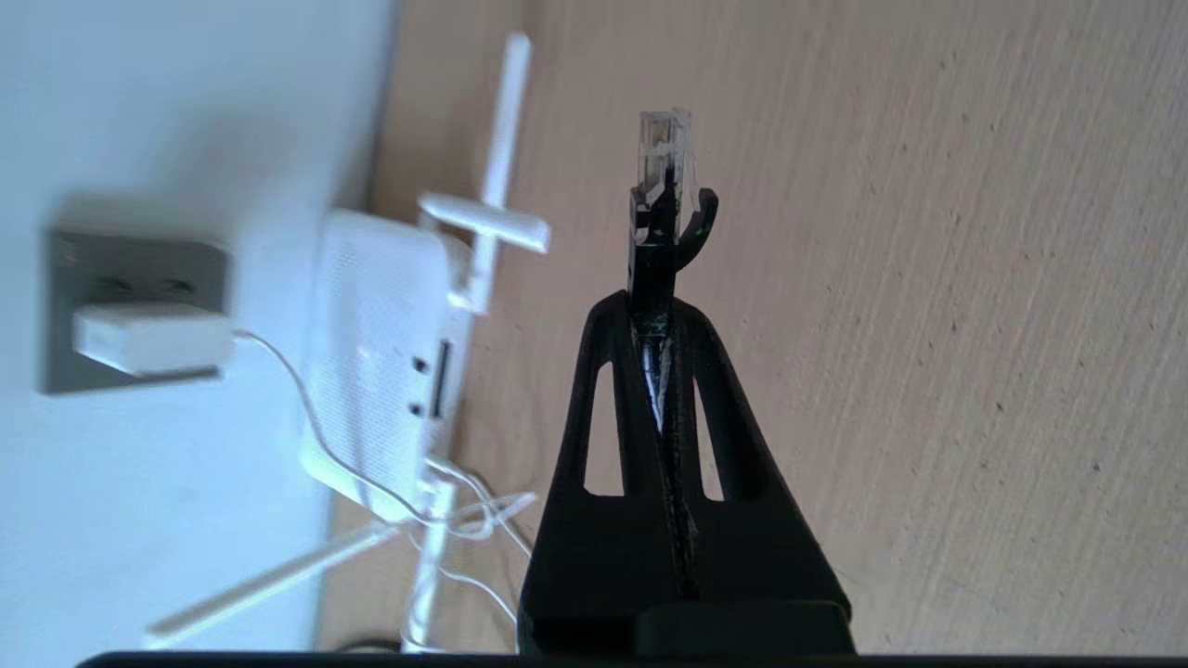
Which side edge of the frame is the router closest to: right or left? Left.
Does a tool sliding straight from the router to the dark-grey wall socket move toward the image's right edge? No.
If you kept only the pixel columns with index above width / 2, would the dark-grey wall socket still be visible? No.
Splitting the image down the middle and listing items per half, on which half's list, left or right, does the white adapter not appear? Right.
